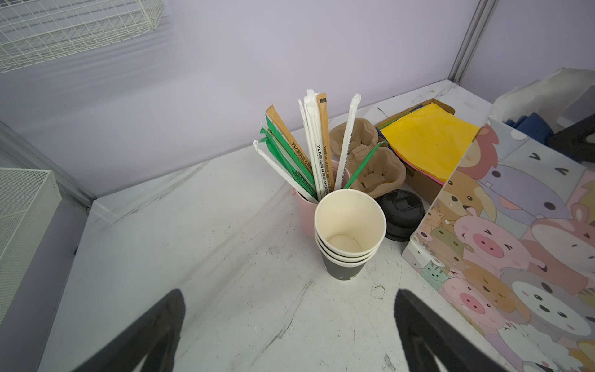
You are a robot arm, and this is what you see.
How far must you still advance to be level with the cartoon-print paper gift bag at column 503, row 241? 3.6 in.
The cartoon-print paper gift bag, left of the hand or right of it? Right.
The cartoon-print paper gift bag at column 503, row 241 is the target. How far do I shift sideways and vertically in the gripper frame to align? Right: 8.0 in and down: 1.9 in.
